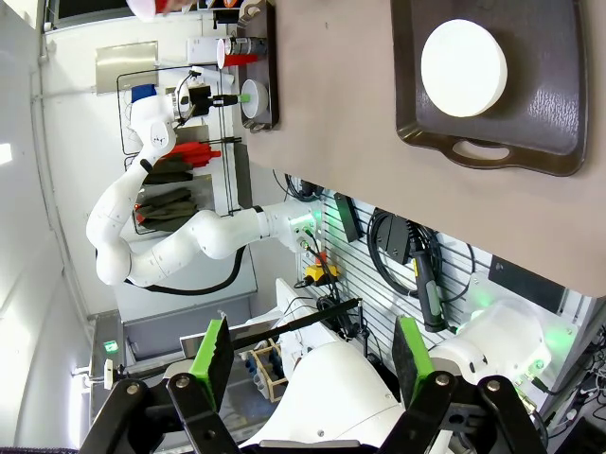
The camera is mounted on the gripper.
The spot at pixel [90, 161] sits 12.2 feet from the camera.
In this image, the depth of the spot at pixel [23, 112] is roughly 9.5 feet.
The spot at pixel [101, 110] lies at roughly 11.8 feet from the camera.
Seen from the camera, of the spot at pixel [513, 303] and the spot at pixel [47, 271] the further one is the spot at pixel [47, 271].
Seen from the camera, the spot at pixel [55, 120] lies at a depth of 11.2 feet.
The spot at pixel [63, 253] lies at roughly 12.1 feet from the camera.
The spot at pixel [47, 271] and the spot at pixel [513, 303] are 14.0 feet apart.
